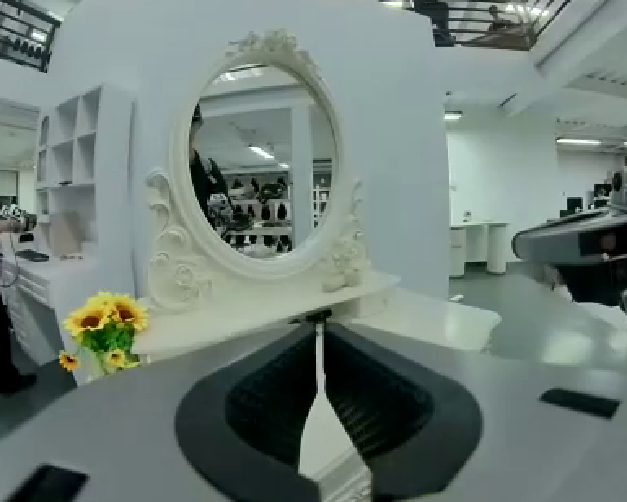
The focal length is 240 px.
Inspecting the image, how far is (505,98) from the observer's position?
2.595m

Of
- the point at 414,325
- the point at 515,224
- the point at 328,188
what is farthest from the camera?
the point at 515,224

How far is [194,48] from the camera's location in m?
0.966

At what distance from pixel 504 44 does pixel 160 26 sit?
3605 mm

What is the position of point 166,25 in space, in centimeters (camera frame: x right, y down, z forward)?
(-86.8, -125.2, 92.2)

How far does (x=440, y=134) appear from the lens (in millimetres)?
946

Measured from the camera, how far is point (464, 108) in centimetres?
313.0

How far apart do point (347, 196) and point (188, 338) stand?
58.7 cm

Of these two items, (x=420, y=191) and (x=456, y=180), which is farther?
(x=456, y=180)

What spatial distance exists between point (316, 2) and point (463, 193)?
347.9 cm

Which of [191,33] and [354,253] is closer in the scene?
[354,253]

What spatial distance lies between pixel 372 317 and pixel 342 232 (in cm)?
27.5

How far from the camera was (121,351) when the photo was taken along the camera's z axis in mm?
375

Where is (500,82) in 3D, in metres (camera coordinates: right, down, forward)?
(2.201, -1.864, 1.994)

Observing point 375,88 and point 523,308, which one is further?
point 523,308

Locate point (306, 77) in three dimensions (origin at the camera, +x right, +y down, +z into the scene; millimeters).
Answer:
(-22, -523, 628)

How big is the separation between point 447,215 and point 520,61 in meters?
2.796

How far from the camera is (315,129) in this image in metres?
0.727

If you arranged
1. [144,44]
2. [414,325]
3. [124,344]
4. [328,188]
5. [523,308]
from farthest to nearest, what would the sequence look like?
[523,308]
[144,44]
[328,188]
[414,325]
[124,344]

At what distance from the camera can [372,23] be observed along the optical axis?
0.810 metres

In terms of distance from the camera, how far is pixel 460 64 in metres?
2.050

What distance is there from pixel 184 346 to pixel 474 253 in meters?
4.003

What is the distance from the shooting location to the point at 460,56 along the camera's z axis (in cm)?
200.4
